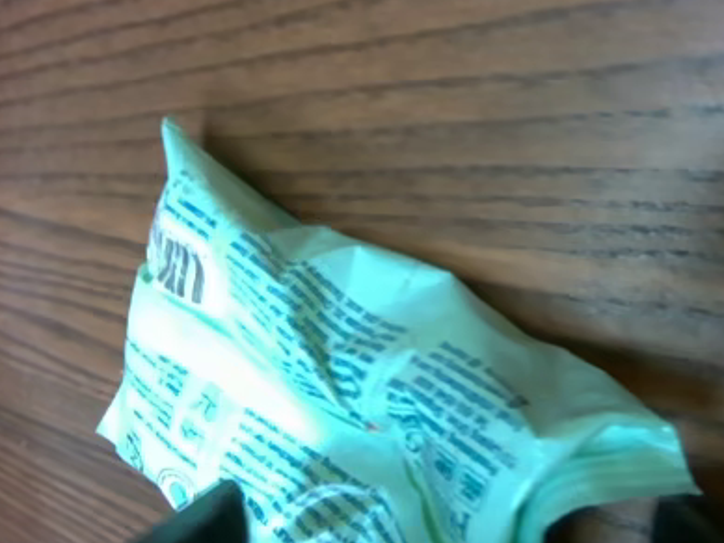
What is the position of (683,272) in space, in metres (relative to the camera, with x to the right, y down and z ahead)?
(0.051, 0.000, 0.090)

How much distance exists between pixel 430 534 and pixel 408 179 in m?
0.07

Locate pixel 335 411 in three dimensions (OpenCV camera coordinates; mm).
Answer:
(-4, 24, 106)

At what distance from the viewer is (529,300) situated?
0.10 metres

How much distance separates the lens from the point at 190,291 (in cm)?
12.6

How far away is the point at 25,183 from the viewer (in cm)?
20.0

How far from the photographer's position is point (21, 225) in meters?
0.20

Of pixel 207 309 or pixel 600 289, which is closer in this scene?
pixel 600 289

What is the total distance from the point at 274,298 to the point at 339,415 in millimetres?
24

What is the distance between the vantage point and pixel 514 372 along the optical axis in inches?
3.71

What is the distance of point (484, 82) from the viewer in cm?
10.9

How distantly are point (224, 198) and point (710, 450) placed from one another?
100 mm

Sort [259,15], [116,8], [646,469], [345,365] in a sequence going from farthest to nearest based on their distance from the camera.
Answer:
[116,8]
[259,15]
[345,365]
[646,469]

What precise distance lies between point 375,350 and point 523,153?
0.143 ft

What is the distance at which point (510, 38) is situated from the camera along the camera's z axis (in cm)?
10.6

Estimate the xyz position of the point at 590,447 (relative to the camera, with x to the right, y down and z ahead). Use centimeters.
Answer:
(3.4, 2.6, 8.5)

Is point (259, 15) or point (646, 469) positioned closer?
point (646, 469)

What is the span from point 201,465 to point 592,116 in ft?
0.32

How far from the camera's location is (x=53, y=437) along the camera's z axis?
201mm

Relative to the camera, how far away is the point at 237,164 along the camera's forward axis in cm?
14.6

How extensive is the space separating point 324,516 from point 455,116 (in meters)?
0.07

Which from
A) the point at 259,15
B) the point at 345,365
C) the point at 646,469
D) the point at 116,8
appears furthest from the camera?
the point at 116,8
